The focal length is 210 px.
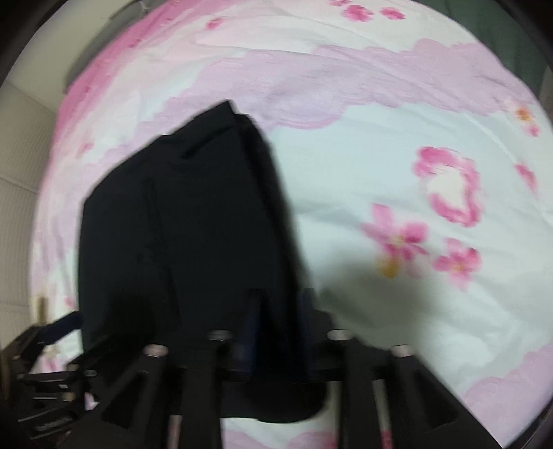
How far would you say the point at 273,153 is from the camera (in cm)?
15.3

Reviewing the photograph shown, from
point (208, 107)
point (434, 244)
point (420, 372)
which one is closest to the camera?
point (420, 372)

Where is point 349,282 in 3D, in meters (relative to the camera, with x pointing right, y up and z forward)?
(0.043, -0.028, 0.124)

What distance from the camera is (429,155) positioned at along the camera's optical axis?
12.0 centimetres

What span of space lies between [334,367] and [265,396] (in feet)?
0.25

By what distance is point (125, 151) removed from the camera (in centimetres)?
21.6

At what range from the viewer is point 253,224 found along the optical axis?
0.455ft

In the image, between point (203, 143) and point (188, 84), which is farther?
point (188, 84)

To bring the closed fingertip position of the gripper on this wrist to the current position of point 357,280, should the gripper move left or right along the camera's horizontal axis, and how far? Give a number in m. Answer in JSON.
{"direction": "right", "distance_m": 0.046}

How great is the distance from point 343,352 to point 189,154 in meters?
0.18

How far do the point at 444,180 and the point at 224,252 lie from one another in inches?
6.47

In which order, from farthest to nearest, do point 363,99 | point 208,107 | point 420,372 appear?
point 208,107 > point 363,99 > point 420,372

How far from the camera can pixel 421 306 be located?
0.351 feet

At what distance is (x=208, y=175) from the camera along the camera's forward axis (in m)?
0.15

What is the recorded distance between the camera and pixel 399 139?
0.420 feet

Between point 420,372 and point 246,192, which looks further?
point 246,192

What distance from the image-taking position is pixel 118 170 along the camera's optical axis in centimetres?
18.5

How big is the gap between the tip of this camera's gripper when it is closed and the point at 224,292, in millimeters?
38

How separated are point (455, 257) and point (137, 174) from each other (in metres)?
0.28

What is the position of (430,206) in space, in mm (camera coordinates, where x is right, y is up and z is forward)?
(101, 21, 116)

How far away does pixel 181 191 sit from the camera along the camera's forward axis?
155mm

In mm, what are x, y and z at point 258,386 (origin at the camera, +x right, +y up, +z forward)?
(-14, -95, 111)

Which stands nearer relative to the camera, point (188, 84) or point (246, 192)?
point (246, 192)

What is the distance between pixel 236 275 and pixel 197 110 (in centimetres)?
17.5

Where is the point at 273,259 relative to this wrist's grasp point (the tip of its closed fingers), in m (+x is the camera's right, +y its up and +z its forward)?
(-0.006, 0.023, 0.001)

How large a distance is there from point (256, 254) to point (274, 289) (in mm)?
25

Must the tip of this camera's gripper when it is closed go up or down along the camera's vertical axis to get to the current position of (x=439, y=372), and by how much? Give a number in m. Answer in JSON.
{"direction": "down", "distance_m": 0.055}
